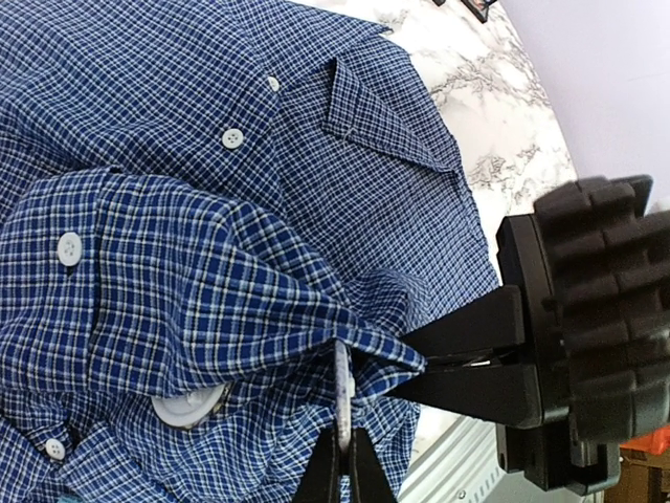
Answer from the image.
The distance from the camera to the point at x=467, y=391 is 4.0 inches.
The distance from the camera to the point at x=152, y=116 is 6.9 inches.
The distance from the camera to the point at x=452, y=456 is 11.7 inches.
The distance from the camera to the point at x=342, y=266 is 9.9 inches.
